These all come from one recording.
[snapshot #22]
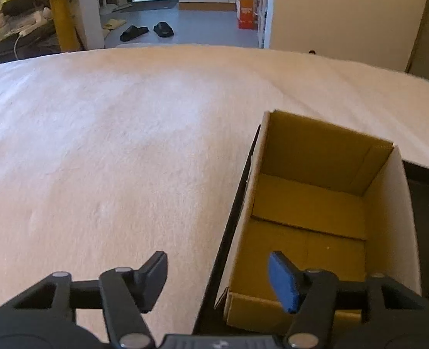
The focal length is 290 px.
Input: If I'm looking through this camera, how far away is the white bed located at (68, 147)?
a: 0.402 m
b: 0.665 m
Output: a
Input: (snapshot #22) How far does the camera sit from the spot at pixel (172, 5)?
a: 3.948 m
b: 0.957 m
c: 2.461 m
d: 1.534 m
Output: c
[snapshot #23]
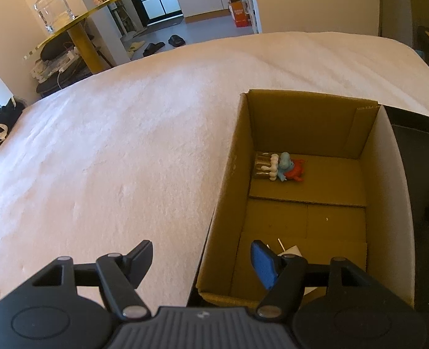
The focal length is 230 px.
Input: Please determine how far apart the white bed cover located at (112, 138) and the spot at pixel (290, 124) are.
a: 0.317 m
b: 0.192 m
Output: a
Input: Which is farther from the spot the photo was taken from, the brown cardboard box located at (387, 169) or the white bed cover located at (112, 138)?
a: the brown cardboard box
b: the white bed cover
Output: b
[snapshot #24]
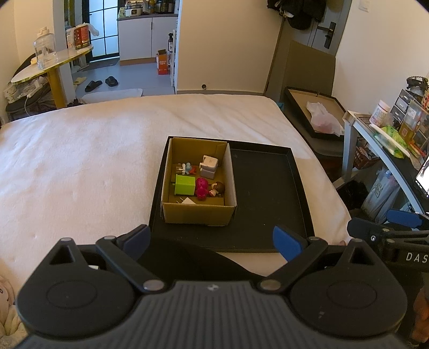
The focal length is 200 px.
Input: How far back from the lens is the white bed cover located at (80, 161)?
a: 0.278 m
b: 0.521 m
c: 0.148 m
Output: b
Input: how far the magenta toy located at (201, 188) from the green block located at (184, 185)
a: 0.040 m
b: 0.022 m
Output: a
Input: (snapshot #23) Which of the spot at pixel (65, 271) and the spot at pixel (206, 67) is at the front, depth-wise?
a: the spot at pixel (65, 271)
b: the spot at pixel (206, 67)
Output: a
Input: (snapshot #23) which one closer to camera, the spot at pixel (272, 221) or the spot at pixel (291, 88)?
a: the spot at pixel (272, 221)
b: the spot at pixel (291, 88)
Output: a
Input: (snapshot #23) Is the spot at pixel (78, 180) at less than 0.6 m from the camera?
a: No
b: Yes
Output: b
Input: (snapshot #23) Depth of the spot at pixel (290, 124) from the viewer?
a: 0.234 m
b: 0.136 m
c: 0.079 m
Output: a
